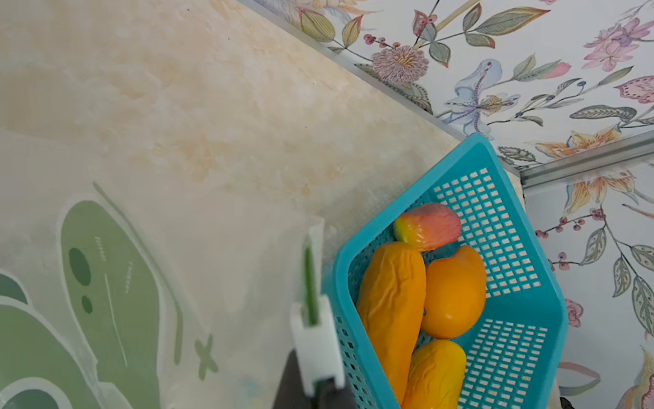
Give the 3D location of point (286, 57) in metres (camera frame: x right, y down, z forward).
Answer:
(-0.049, -0.169, 0.474)

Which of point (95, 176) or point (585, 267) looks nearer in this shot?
point (95, 176)

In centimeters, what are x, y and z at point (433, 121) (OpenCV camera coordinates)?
(18.6, -13.9, 70.7)

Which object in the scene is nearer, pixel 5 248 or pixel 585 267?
pixel 5 248

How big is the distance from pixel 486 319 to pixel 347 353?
13.64 inches

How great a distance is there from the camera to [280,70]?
463 millimetres

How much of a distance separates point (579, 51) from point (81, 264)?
0.639 metres

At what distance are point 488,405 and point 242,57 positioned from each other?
449 millimetres

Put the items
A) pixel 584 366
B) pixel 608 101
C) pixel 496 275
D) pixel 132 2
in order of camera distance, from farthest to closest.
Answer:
pixel 584 366 > pixel 608 101 > pixel 496 275 > pixel 132 2

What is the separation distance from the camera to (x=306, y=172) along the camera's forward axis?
458mm

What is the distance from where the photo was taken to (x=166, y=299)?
12.97 inches

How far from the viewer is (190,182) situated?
1.181 ft

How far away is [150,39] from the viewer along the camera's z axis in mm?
359

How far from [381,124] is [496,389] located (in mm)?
330

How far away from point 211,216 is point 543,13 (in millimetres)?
462

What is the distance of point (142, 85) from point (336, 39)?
291mm

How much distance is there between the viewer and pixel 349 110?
1.738 ft

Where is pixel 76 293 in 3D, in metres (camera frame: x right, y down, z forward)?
(-0.175, 0.056, 0.289)

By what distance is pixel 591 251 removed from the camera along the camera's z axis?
0.806 meters

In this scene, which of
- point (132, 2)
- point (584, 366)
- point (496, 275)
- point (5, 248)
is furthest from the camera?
point (584, 366)

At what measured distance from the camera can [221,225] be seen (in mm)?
374

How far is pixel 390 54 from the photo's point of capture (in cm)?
57.4

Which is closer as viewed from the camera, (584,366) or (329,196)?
(329,196)
